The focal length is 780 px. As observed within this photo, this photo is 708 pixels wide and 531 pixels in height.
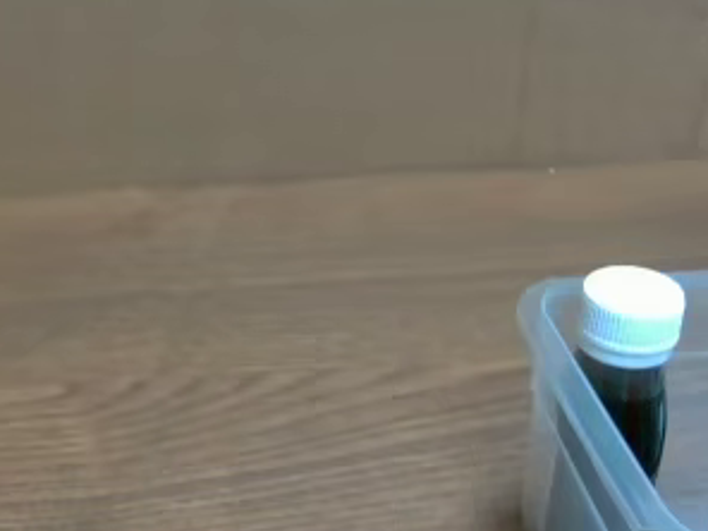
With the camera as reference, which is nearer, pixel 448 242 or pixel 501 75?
pixel 448 242

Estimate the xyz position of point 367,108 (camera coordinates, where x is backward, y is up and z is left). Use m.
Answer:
(-0.610, 0.120, -0.007)

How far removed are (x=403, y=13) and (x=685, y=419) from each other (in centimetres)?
36.5

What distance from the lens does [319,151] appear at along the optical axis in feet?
2.038

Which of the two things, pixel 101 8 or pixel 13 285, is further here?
pixel 101 8

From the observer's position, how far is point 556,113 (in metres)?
0.638

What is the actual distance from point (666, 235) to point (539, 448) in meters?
0.306

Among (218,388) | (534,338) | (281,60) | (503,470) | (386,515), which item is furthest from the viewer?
(281,60)

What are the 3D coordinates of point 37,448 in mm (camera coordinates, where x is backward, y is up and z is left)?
(-343, -85, 148)

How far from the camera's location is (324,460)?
347 millimetres

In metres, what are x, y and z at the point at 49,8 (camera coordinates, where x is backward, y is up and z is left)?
(-0.535, 0.185, 0.219)

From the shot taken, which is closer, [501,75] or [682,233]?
[682,233]

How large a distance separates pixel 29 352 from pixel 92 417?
72 mm

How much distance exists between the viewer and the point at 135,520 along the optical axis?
0.309 metres

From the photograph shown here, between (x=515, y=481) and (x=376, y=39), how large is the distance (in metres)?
0.360

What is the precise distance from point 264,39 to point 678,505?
0.407 m

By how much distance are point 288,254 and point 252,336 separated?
0.314 ft

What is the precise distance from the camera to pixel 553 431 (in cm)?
26.2

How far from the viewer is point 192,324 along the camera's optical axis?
0.438 m

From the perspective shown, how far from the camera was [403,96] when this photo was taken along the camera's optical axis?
611 millimetres

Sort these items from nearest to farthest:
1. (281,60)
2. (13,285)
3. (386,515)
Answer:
(386,515) → (13,285) → (281,60)

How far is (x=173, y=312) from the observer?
0.450 meters

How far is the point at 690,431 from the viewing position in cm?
33.1
